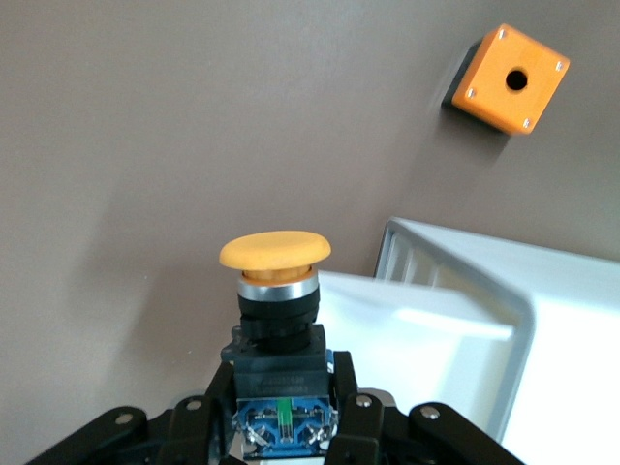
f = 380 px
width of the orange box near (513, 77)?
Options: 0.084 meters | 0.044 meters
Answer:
0.084 meters
